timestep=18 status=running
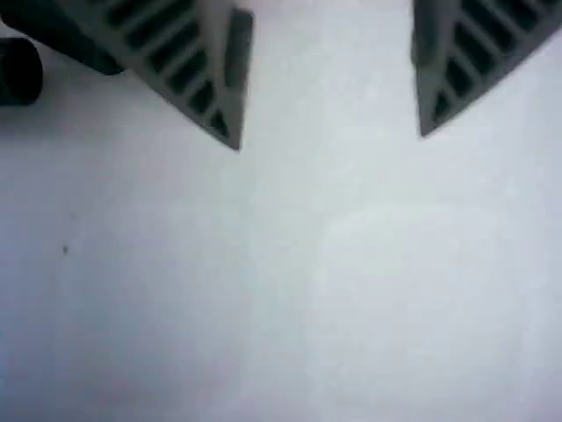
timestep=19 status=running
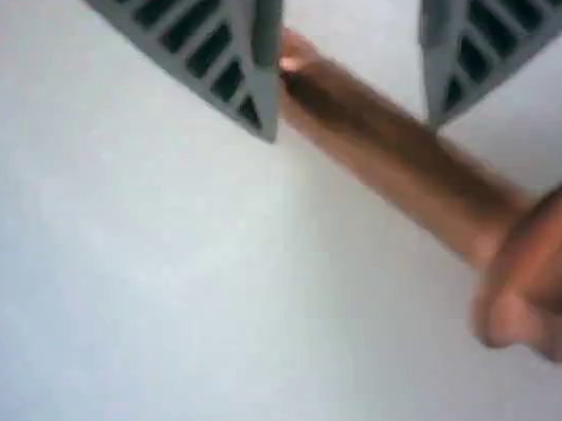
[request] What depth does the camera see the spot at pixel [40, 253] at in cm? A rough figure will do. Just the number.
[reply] 12
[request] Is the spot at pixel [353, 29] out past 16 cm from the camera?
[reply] no
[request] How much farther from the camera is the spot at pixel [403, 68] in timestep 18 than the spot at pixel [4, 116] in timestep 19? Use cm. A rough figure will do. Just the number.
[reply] 7
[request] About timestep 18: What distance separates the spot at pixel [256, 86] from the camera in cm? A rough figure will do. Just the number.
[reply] 18
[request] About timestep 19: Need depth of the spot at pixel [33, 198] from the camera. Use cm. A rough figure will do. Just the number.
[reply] 11
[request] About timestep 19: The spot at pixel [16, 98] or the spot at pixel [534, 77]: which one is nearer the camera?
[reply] spot at pixel [16, 98]
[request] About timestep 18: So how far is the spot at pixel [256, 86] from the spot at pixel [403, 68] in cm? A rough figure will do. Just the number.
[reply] 7
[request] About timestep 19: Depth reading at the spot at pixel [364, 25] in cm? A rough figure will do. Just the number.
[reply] 13
